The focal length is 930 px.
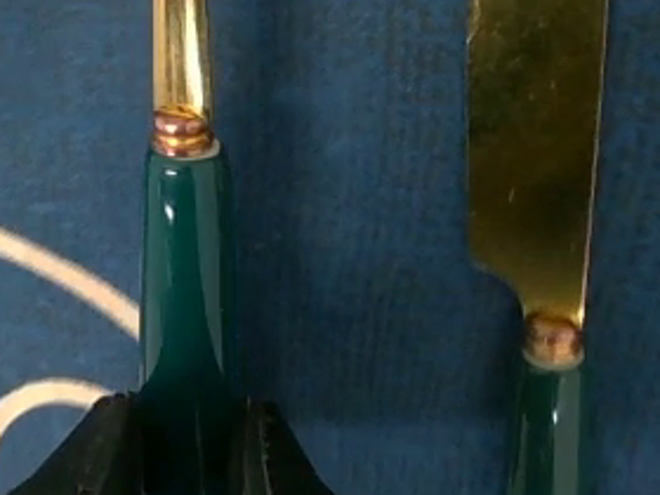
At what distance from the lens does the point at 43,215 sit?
14.4 cm

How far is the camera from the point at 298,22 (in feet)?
0.400

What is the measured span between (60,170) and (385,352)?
57mm

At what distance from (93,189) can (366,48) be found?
0.047m

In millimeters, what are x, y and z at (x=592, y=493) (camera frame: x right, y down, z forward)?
(40, 38, 146)

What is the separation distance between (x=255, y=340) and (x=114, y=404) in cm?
2.5

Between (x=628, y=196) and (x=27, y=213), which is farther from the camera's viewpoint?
(x=27, y=213)

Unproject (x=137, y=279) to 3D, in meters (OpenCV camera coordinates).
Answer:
(-0.031, 0.005, 0.145)

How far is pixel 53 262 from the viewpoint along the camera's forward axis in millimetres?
148

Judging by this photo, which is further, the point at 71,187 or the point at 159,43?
the point at 71,187

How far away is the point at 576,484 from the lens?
140mm

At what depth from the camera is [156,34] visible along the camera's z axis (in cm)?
11.3

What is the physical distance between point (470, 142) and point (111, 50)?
0.166 feet

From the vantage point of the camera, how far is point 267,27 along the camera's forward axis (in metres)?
0.123

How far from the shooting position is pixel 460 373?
141 millimetres

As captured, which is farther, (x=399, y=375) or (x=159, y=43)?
(x=399, y=375)

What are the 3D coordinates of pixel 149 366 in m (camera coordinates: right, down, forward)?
(-0.026, 0.017, 0.131)

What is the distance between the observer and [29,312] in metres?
0.153

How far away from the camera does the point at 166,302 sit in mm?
126

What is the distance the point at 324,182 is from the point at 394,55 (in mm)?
21
